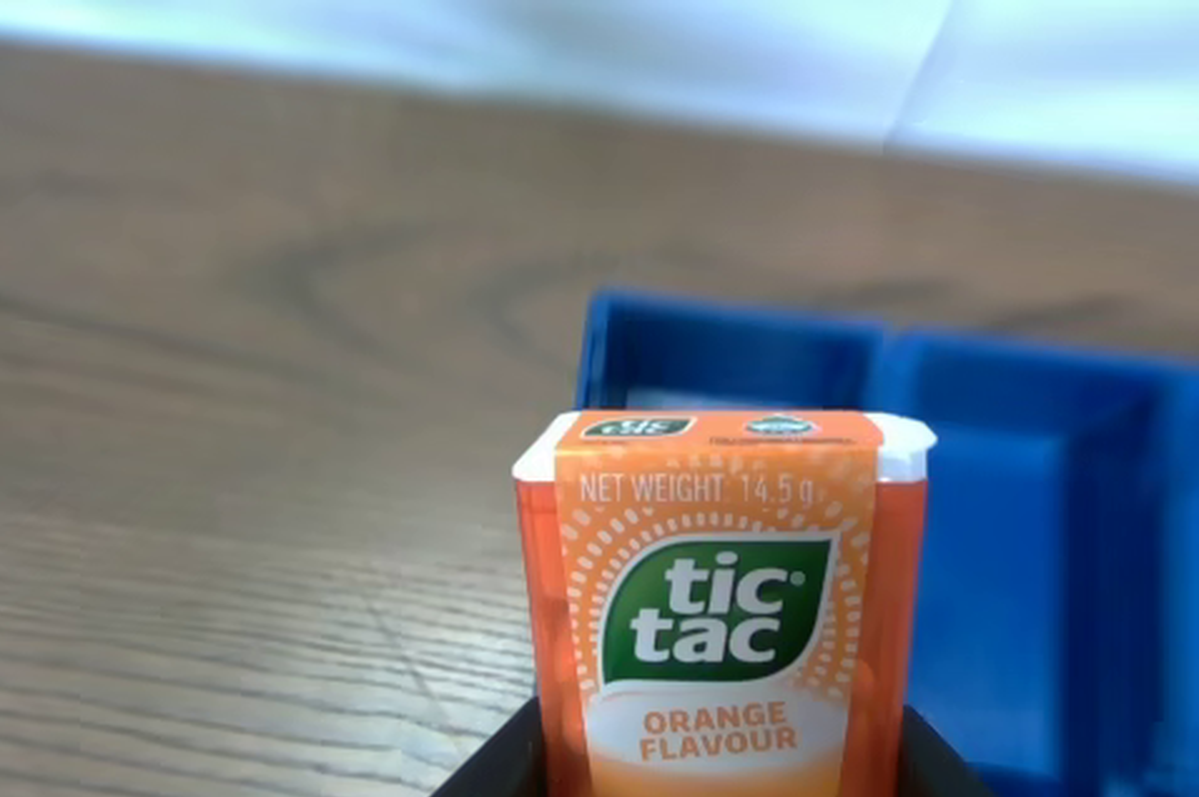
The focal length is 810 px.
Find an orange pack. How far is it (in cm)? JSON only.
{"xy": [726, 522], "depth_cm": 7.2}
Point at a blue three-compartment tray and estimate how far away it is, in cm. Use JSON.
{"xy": [1119, 675], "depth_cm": 28.9}
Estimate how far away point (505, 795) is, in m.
0.074
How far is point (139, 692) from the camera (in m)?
0.302
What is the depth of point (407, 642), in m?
0.315
